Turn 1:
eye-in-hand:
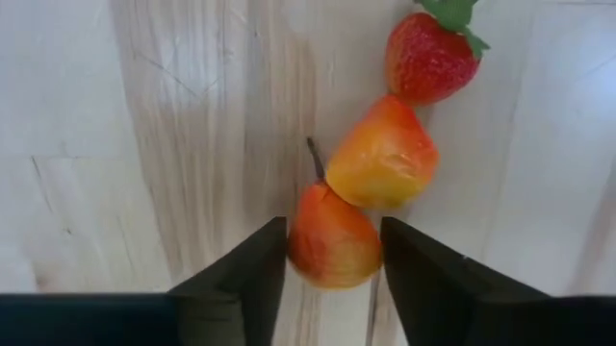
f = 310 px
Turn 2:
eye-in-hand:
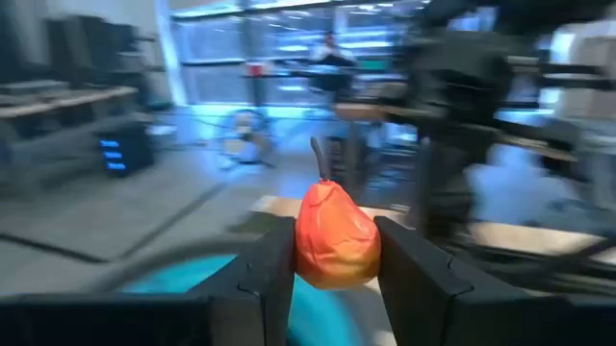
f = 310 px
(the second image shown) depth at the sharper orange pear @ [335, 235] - 3.4 in.
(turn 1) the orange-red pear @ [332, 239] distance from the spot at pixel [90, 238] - 3.6 in.
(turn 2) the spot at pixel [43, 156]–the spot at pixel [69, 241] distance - 50.8 in.
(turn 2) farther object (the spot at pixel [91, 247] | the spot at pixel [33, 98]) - The spot at pixel [33, 98].
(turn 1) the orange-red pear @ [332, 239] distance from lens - 3.5 in.
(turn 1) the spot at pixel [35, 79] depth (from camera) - 3.9 in.
